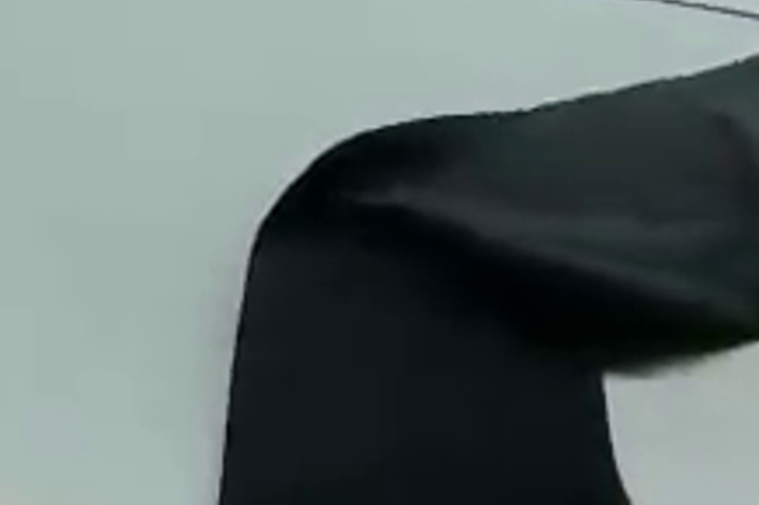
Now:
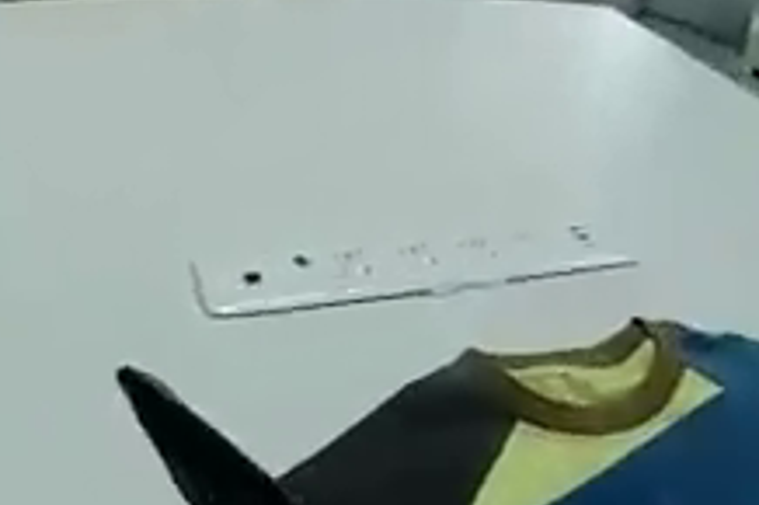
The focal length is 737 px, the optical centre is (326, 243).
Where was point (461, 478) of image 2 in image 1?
out of view
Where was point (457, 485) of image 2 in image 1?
out of view
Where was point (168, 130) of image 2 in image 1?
out of view
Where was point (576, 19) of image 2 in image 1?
out of view
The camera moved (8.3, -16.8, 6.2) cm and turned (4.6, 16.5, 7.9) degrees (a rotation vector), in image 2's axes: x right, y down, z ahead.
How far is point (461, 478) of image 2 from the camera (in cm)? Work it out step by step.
Same point in image 1: out of view, so can't triangulate
Estimated depth: about 30.1 cm
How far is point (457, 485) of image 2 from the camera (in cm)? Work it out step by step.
Same point in image 1: out of view, so can't triangulate
Estimated depth: about 29.7 cm
